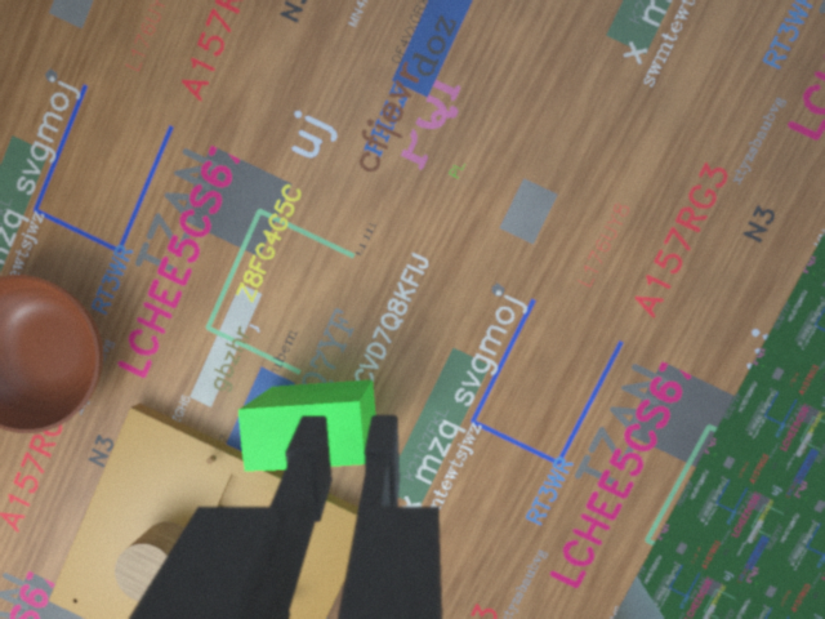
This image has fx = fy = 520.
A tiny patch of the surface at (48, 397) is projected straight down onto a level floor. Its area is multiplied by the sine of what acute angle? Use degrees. 58
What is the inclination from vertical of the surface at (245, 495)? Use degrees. 90
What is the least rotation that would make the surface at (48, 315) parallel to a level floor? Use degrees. 3
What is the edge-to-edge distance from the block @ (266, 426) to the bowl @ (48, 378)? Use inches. 5
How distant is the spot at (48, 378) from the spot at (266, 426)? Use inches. 8
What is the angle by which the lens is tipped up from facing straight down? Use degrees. 5
